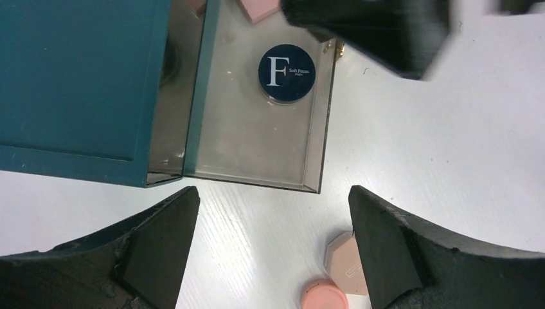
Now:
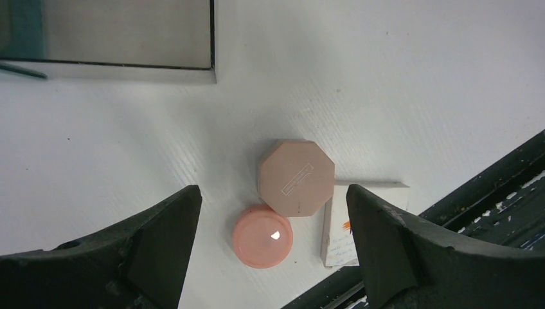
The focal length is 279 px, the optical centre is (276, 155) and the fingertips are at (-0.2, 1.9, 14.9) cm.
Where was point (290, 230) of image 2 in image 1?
[346, 303]
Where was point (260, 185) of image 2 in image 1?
[330, 266]
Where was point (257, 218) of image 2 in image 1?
[323, 290]
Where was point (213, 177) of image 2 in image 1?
[293, 252]
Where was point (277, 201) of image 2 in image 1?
[341, 280]
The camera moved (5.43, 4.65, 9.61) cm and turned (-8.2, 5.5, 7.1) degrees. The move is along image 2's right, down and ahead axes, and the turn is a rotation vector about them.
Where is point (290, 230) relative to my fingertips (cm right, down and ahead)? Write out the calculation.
Match in image 1: (346, 303)
Lens distortion: small
Corrected for the turn = (346, 303) rotated by (8.2, -5.5, -7.1) degrees = (329, 246)
Shift in x = 329 - 290 = 39 px
Pixels from centre = 329 - 276 = 53 px
Depth = (focal length * move right - pixels from centre * move ahead) / shift = (279 * 5.43 - 53 * 9.61) / 39 = (1514.97 - 509.33) / 39 = 1005.64 / 39 = 25.8 cm
Right of the camera = (x - centre x) * depth / focal length = (290 - 276) * 25.8 / 279 = 1.3 cm
Down from the camera = (y - centre y) * depth / focal length = (230 - 155) * 25.8 / 279 = 6.9 cm
From the fingertips = (right, down, depth) - fingertips = (1.3, 6.9, 25.8) - (-0.2, 1.9, 14.9) = (1.5, 5.0, 10.9) cm
Would the fingertips close on that exact spot? no
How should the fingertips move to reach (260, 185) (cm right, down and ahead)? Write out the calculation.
Match in image 1: (330, 266)
Lens distortion: small
Corrected for the turn = (330, 266) rotated by (8.2, -5.5, -7.1) degrees = (311, 215)
Shift in x = 311 - 260 = 51 px
Pixels from centre = 311 - 276 = 35 px
Depth = (focal length * move right - pixels from centre * move ahead) / shift = (279 * 5.43 - 35 * 9.61) / 51 = (1514.97 - 336.35) / 51 = 1178.62 / 51 = 23.1 cm
Right of the camera = (x - centre x) * depth / focal length = (260 - 276) * 23.1 / 279 = -1.3 cm
Down from the camera = (y - centre y) * depth / focal length = (185 - 155) * 23.1 / 279 = 2.5 cm
From the fingertips = (right, down, depth) - fingertips = (-1.3, 2.5, 23.1) - (-0.2, 1.9, 14.9) = (-1.1, 0.6, 8.2) cm
Would the fingertips close on that exact spot? no
